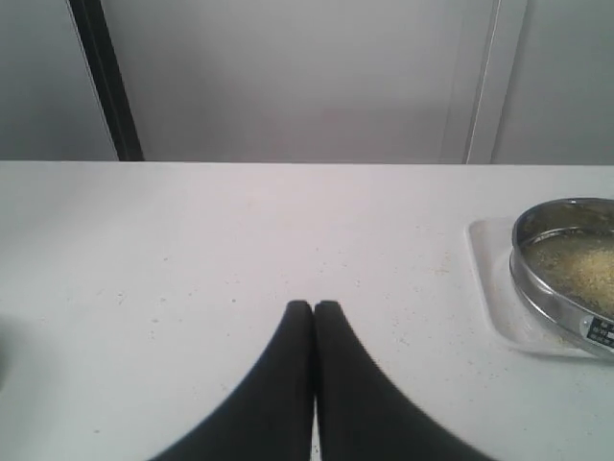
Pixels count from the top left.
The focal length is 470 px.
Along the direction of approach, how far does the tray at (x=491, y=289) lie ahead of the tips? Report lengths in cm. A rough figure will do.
33 centimeters
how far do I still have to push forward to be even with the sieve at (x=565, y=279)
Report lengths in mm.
322 millimeters
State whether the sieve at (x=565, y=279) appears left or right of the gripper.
right
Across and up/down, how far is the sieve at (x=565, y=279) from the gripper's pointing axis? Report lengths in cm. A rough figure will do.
right by 26 centimeters, down by 16 centimeters
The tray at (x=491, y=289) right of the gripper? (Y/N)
Y
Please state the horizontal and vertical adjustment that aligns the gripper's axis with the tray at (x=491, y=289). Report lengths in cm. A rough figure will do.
right by 19 centimeters, down by 18 centimeters
